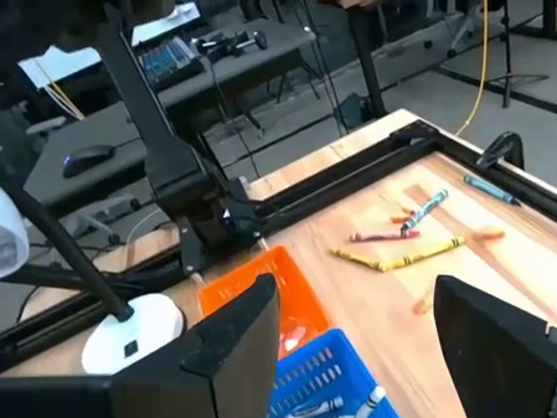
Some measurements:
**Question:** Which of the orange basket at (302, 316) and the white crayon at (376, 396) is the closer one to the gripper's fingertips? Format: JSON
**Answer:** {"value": "white crayon"}

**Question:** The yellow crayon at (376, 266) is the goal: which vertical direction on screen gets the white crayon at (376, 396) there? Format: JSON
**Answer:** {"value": "up"}

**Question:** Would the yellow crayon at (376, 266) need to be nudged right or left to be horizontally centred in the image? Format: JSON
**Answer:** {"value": "left"}

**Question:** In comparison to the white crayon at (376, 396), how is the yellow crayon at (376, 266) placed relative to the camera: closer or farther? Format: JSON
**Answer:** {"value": "farther"}

